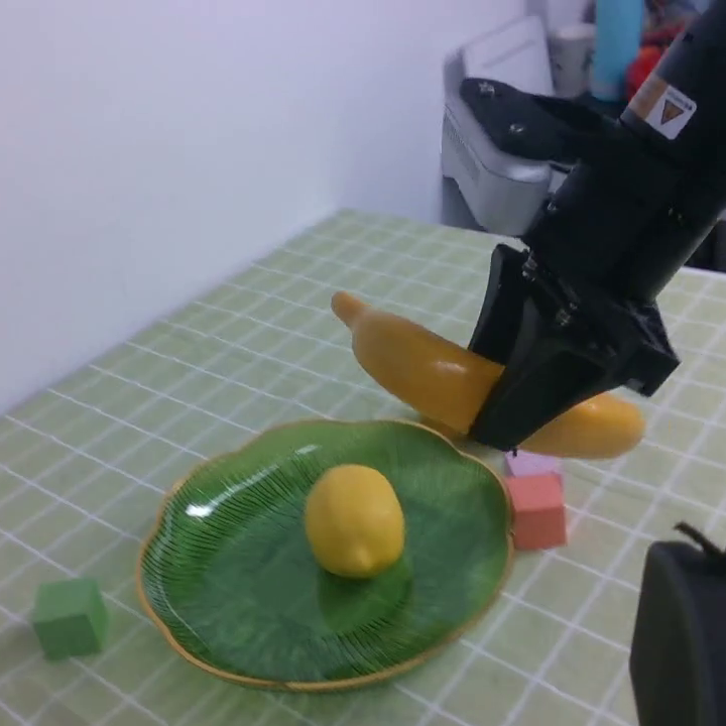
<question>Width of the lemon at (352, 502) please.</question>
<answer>About 6.2 cm across.</answer>
